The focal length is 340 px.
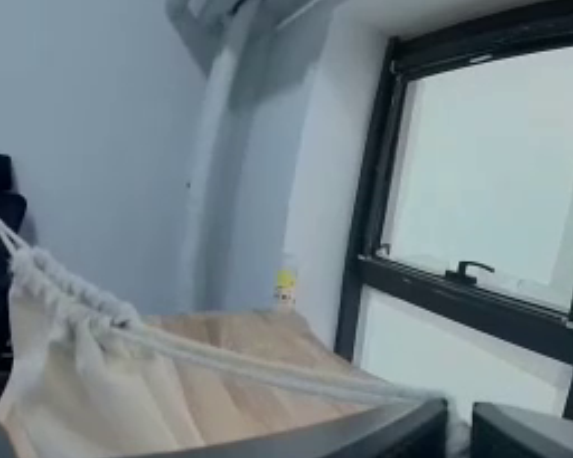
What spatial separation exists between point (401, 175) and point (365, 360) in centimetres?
74.4

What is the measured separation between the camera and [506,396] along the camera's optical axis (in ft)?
2.291

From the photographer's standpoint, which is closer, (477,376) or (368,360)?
(477,376)

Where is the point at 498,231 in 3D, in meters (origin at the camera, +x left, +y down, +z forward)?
(-0.559, 0.005, 0.792)

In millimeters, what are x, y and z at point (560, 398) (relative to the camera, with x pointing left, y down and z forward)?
(-587, 420, 549)

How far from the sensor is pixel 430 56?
1011 millimetres

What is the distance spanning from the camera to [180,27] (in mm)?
1936

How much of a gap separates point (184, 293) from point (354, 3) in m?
1.419

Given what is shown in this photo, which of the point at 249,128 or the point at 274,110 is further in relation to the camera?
the point at 249,128

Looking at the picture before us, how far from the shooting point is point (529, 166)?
703mm

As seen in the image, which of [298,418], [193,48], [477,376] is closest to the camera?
[298,418]

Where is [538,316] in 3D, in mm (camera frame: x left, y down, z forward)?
(-548, 210, 602)

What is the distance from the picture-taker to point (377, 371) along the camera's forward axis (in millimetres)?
1221

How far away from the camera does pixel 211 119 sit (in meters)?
1.650

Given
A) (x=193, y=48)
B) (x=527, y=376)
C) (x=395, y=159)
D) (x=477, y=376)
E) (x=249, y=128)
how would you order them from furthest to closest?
1. (x=193, y=48)
2. (x=249, y=128)
3. (x=395, y=159)
4. (x=477, y=376)
5. (x=527, y=376)

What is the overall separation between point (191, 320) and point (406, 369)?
0.697 m

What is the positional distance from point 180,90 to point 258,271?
1.212 meters

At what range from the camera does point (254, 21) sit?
1.628 m

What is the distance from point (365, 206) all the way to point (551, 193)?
69.7cm

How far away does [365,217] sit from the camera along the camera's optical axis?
1.250 meters

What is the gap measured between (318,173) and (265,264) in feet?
1.312

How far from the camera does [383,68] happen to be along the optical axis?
1.212 meters

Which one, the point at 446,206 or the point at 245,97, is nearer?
the point at 446,206
